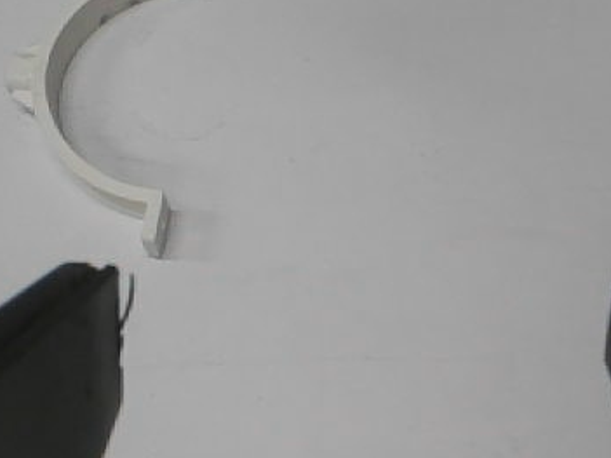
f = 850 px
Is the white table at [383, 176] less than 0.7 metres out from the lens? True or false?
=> true
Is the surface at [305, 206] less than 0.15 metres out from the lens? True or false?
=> false
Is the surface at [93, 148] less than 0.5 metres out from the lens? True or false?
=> true
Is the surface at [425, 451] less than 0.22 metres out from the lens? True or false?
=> false
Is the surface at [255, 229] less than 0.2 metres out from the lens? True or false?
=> false
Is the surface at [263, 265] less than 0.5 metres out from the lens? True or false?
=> true
